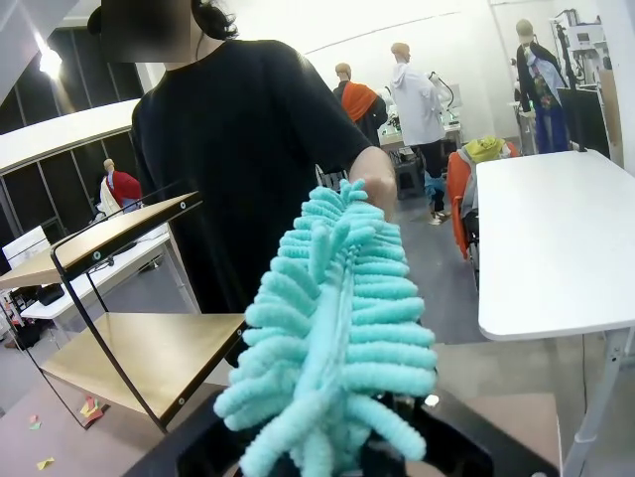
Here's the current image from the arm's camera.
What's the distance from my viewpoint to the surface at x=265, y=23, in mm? 5013 mm.
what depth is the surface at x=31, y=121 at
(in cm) Roughly 434.4 cm from the viewpoint.
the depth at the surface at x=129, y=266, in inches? It's 68.4 in away.
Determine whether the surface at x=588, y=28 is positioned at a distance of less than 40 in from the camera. No.
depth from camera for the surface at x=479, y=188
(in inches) 44.9 in.
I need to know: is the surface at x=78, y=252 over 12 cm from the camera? Yes.
